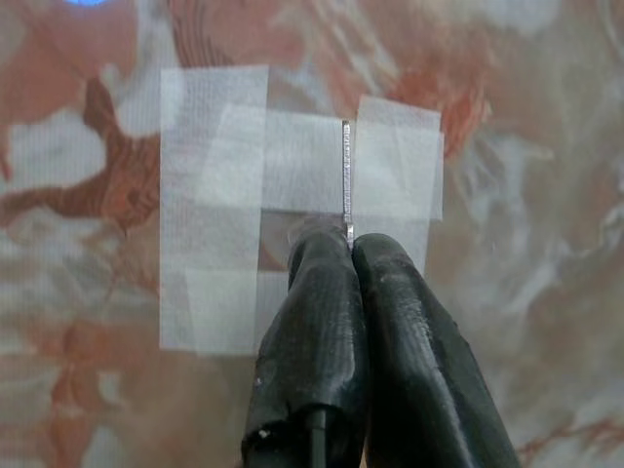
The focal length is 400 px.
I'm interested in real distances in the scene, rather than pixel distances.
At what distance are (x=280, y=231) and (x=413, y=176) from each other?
0.06 meters

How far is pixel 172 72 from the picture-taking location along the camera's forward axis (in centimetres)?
12.4

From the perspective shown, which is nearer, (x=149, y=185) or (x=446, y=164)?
(x=149, y=185)

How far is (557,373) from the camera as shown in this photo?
19.1 centimetres

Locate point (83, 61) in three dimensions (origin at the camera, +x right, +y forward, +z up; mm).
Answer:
(-68, 118, 50)

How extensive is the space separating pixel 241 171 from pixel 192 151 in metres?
0.02

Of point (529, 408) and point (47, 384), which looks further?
point (529, 408)

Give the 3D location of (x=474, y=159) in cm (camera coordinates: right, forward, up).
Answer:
(6.5, 15.5, 2.7)

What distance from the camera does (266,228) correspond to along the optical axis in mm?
140

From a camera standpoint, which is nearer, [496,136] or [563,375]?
[496,136]

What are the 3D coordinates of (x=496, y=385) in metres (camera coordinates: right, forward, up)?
(0.088, 0.183, -0.074)

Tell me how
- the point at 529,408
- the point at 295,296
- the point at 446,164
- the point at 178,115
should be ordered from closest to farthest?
the point at 295,296 < the point at 178,115 < the point at 446,164 < the point at 529,408

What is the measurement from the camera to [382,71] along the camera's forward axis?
0.457ft

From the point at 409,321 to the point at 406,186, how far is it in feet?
0.31

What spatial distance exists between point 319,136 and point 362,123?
0.02 metres

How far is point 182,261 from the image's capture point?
0.14 meters

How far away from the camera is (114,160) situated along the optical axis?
125 millimetres

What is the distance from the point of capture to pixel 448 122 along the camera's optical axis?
0.489ft

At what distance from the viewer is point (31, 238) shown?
0.12 metres

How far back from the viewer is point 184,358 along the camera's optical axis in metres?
0.14

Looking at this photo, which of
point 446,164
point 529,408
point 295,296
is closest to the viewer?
point 295,296

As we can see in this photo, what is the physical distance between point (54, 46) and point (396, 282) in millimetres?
119

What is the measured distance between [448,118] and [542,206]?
60 mm
